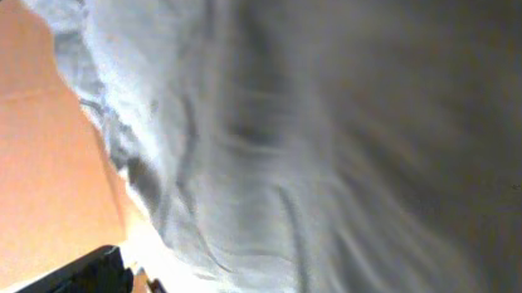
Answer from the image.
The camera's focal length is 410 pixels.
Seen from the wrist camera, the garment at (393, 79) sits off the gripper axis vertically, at 33 millimeters up.
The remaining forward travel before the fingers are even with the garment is 37 millimeters.
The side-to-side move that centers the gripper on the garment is 22 millimeters right.
